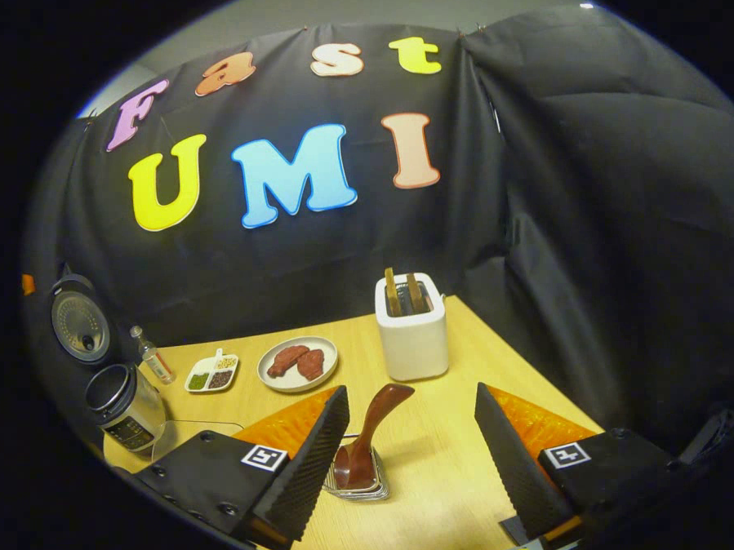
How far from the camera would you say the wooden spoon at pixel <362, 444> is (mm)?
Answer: 239 millimetres.
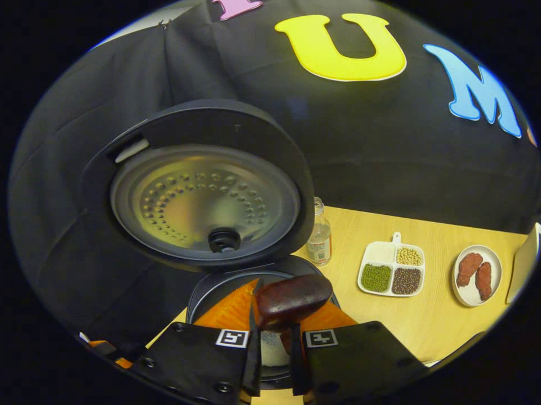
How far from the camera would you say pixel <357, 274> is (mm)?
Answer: 356 millimetres.
